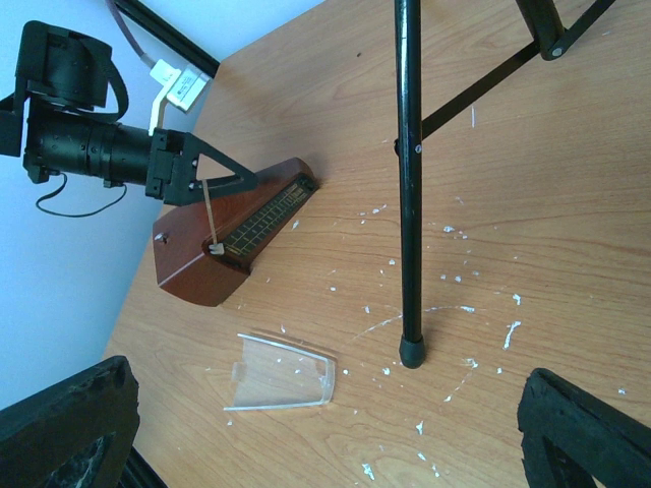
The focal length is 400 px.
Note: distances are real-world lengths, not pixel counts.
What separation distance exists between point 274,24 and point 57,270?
1.957ft

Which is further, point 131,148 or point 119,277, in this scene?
point 119,277

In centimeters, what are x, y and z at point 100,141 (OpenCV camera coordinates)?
(-21.0, -9.3, 36.8)

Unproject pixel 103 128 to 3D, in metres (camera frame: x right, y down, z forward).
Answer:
(-0.208, -0.107, 0.370)

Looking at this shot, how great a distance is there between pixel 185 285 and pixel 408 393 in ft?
0.905

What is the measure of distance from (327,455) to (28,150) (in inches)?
14.65

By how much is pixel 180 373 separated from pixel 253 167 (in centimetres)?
29.9

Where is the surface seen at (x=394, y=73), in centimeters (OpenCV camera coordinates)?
(7.6, -18.6, 43.8)

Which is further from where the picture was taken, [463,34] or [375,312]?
[463,34]

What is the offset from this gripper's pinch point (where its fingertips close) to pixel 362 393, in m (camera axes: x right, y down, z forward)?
(0.029, 0.089, 0.223)

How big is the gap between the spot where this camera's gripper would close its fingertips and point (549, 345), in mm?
202

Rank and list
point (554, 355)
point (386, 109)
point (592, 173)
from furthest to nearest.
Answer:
point (386, 109) > point (592, 173) > point (554, 355)

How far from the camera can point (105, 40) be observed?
2.495 ft

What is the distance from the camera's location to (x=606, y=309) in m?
0.228

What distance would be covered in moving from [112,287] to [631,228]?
0.825m

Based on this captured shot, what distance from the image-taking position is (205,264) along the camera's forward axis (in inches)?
17.22

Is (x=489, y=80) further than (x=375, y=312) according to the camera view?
No

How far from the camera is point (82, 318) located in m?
0.754

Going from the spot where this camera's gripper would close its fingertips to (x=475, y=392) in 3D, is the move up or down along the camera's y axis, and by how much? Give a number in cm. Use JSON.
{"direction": "down", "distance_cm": 6.7}

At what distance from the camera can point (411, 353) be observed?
28.1 cm

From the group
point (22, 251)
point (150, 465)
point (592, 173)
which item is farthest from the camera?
point (22, 251)

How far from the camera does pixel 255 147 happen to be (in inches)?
23.43

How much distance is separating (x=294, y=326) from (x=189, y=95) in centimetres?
25.0

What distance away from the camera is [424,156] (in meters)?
0.365

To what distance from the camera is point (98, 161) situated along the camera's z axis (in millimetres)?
371

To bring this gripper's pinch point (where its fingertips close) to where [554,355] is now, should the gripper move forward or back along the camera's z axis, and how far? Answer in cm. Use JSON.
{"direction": "forward", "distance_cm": 14.2}

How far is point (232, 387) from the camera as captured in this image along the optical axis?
43.3 cm
